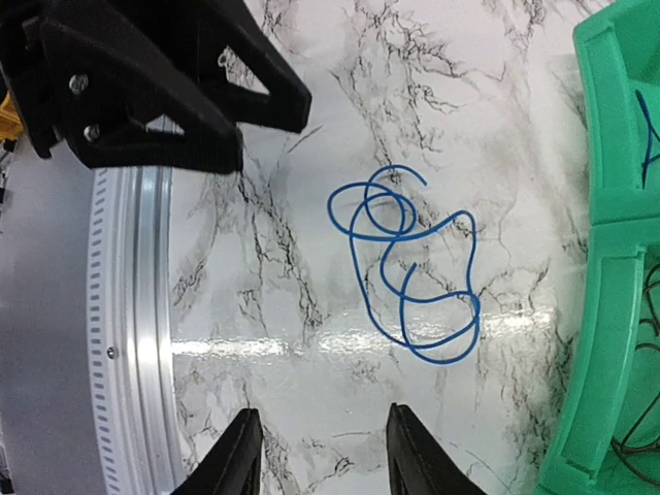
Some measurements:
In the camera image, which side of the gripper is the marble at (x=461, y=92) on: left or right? right
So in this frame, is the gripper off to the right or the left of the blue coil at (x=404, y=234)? left
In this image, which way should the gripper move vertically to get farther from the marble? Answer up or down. down
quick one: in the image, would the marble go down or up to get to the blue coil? down
